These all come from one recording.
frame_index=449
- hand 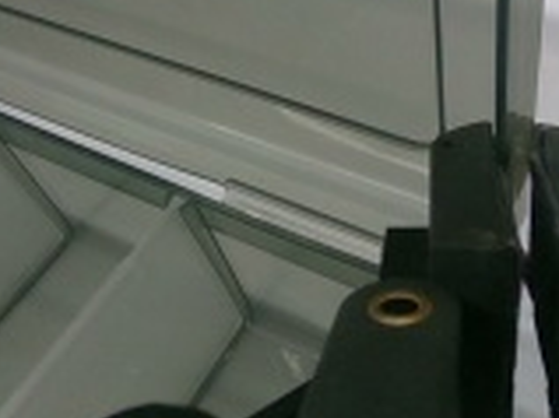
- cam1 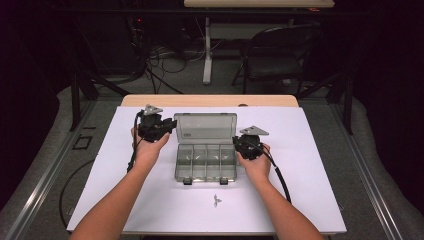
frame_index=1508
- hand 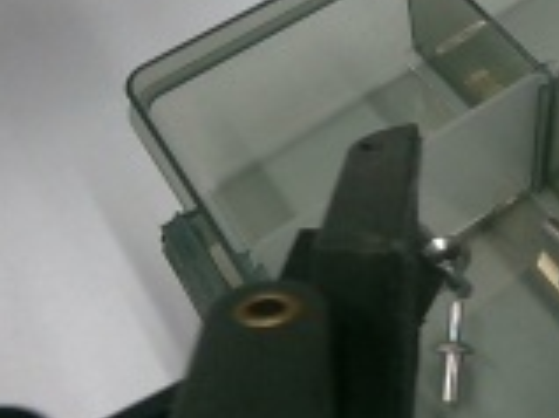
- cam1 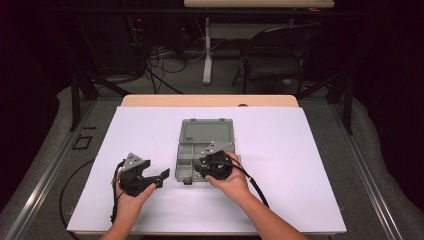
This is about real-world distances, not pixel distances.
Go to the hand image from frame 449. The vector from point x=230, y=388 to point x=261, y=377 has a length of 0.6 cm.
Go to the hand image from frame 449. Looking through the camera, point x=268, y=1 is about 10.0 cm away.
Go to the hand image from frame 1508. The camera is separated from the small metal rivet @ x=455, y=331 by 15.4 cm.
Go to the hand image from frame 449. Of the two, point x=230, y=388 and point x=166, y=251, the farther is point x=230, y=388.
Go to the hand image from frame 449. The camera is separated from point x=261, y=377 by 15.1 cm.
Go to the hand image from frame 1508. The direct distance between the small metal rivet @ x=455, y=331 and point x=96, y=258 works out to 8.3 cm.
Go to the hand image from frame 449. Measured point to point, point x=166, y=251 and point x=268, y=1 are 4.6 cm apart.
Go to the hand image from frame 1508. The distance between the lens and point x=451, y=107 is 18.0 cm.
